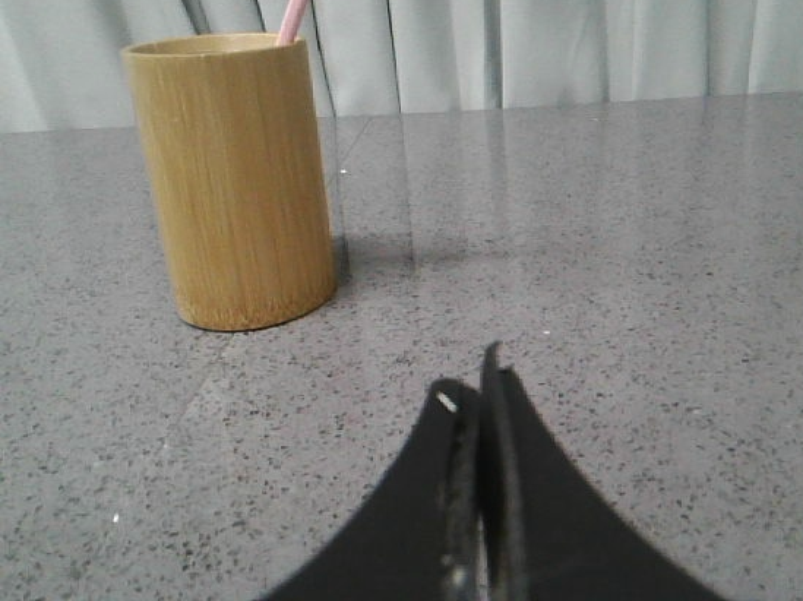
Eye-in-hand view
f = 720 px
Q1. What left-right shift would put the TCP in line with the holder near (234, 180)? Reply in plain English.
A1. The TCP must translate sideways to align with the holder near (234, 180), by 11 centimetres left.

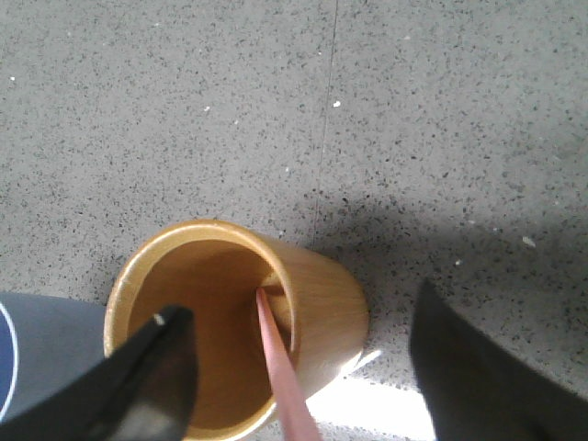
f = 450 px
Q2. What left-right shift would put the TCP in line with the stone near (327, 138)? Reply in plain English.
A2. The TCP must translate sideways to align with the stone near (327, 138), by 2 centimetres right.

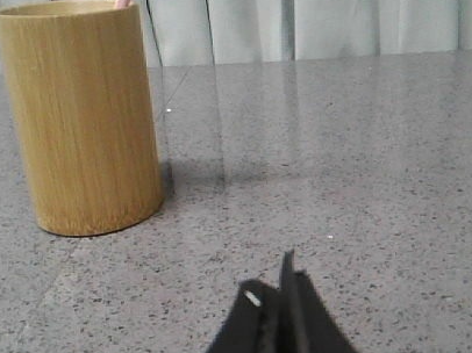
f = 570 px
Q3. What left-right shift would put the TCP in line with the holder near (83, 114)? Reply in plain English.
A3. The TCP must translate sideways to align with the holder near (83, 114), by 11 centimetres left.

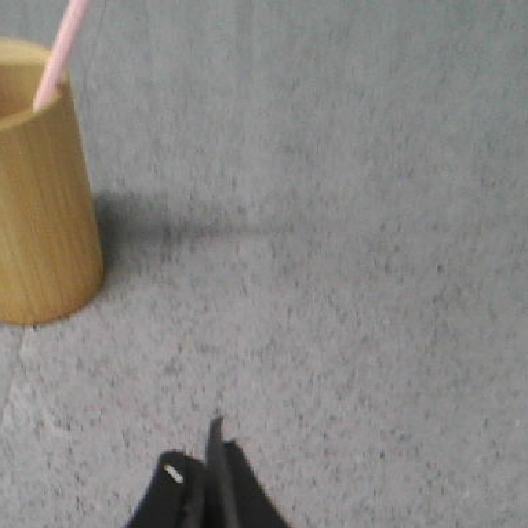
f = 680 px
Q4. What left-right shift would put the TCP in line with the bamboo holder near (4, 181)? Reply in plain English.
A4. The TCP must translate sideways to align with the bamboo holder near (4, 181), by 9 centimetres left.

